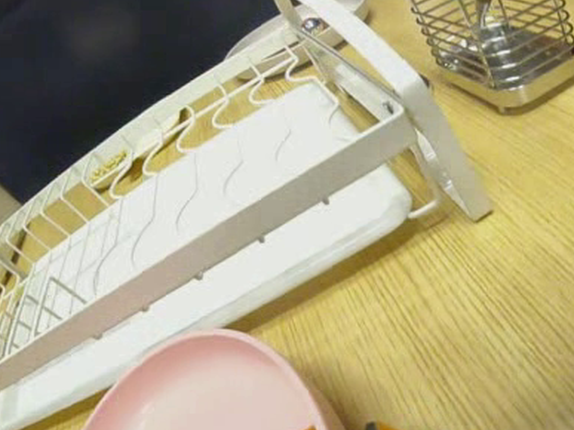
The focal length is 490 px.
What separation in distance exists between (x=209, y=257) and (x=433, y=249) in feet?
0.360

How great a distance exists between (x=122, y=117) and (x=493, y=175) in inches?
25.53

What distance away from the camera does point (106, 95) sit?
2.377 ft

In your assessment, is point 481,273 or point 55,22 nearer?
point 481,273

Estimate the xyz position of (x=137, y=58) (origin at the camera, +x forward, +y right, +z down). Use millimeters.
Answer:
(698, -238, -278)

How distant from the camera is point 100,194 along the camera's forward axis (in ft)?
1.782

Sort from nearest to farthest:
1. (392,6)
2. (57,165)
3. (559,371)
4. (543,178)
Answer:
(559,371), (543,178), (392,6), (57,165)

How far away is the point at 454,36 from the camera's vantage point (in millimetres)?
277

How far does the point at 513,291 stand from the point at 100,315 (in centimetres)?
18.4

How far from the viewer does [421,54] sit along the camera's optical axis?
0.430 metres

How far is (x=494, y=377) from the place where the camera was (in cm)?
16.1

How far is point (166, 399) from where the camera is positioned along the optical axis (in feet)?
0.730

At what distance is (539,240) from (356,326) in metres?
0.098

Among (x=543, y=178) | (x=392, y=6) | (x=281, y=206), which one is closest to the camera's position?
(x=281, y=206)

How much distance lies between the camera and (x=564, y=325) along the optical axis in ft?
0.534

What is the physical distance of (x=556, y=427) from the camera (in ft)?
0.428

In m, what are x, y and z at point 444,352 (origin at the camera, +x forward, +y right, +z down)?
(0.182, 0.063, 0.064)

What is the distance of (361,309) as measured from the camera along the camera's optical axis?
223mm

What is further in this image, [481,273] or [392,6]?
[392,6]

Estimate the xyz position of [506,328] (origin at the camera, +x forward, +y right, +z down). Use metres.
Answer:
(0.176, 0.087, 0.052)

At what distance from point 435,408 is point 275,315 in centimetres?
10.8

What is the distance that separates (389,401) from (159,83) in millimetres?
685

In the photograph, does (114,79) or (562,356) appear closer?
(562,356)
